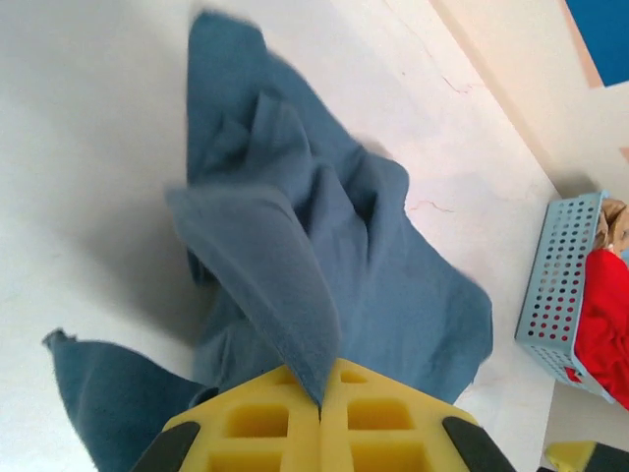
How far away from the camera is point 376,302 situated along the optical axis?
0.382 m

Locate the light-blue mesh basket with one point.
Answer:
(562, 295)

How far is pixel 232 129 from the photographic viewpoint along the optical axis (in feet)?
1.010

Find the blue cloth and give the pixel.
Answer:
[285,285]

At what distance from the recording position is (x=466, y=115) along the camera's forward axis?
21.08 inches

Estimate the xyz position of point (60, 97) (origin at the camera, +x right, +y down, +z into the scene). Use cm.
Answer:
(-16.7, -9.0, 25.1)

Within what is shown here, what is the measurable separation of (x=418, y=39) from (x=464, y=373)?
1.351 feet

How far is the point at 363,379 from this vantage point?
3.11 inches

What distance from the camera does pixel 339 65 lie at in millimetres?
398

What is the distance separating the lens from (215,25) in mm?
315

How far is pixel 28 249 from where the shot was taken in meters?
0.238

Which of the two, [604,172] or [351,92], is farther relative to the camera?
[604,172]

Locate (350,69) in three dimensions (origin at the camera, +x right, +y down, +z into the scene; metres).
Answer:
(0.037, -0.176, 0.407)

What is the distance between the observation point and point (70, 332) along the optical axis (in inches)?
9.84

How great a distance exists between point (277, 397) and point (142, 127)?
265 millimetres

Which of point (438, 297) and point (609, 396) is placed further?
point (609, 396)

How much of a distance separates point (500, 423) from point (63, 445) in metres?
0.560

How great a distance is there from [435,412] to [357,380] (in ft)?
0.061

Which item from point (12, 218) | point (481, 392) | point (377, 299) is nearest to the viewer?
point (12, 218)
